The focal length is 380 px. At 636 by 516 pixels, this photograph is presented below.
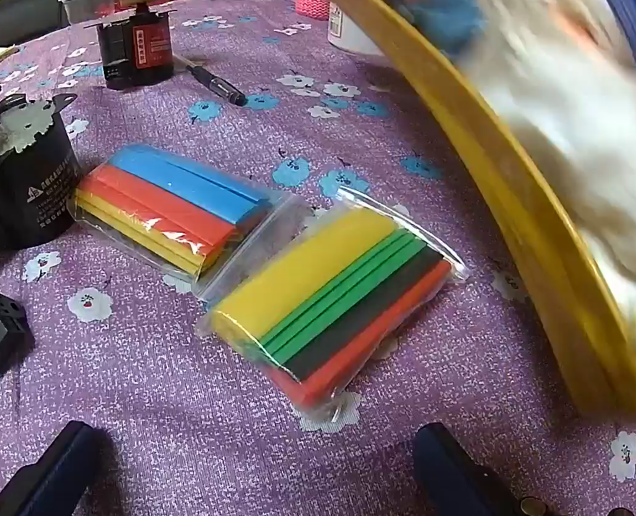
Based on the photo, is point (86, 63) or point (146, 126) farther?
point (86, 63)

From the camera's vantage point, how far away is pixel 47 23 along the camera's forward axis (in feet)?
2.968

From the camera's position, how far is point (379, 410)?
0.116 meters

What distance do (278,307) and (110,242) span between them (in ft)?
0.287

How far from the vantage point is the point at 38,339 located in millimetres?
112

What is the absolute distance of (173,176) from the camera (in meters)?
0.155

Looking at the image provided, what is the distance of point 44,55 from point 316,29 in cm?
34.9

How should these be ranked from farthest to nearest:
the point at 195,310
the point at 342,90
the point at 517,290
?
the point at 342,90 > the point at 517,290 > the point at 195,310

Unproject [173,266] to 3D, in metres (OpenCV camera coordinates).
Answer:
(-0.056, 0.003, 0.141)

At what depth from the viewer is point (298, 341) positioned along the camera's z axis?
0.362ft

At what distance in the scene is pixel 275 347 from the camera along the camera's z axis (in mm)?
108

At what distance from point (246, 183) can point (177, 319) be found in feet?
0.264

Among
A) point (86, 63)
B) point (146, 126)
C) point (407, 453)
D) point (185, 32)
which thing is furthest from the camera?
point (185, 32)

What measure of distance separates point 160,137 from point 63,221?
8.1 centimetres

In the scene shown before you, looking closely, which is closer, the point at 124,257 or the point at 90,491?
the point at 90,491

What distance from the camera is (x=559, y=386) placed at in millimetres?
128

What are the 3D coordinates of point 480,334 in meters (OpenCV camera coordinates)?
(0.066, 0.028, 0.140)

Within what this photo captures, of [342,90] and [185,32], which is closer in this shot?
[342,90]

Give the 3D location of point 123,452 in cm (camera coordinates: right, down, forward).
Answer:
(-5.8, 5.8, 9.3)

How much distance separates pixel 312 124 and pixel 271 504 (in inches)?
8.12

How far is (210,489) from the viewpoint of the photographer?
0.301 feet

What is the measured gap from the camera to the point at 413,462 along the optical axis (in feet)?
0.343
